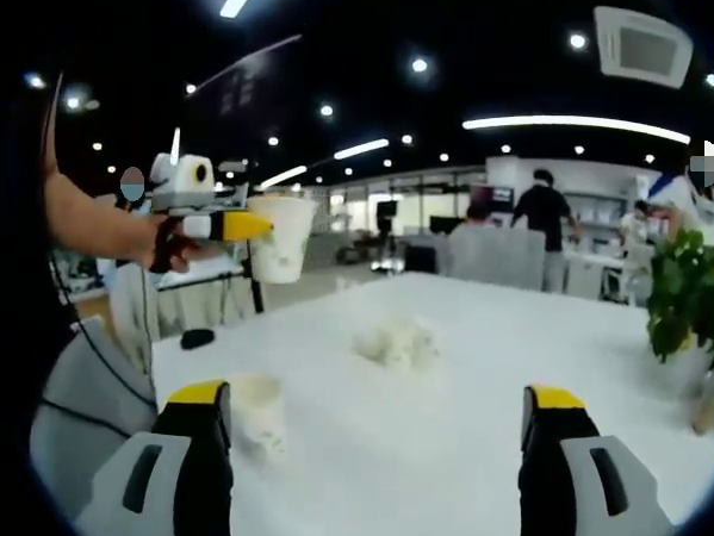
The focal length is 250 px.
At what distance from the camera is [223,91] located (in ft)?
2.00

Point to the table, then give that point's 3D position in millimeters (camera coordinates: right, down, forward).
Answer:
[457, 380], at (171, 194, 380)

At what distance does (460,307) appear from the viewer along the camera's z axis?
2.428ft

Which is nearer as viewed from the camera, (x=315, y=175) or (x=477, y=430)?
(x=477, y=430)

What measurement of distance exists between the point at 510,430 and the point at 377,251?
5.76 meters

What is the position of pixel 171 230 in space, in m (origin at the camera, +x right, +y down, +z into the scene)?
(-0.209, -0.044, 0.224)

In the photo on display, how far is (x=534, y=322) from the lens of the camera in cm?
57.0

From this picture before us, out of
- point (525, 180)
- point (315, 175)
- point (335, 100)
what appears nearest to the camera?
point (335, 100)

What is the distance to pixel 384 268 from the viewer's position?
527.1cm

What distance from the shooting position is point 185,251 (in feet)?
0.86

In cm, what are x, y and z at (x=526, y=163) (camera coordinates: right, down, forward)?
(329.1, -211.2, 385.8)

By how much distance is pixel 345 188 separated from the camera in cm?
600.1

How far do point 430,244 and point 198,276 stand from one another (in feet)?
14.06

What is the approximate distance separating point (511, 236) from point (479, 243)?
0.16 m

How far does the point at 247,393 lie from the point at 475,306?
0.71 m

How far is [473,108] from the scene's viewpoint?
2872 mm

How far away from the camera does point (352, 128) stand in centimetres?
395.0

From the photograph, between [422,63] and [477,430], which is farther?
[422,63]
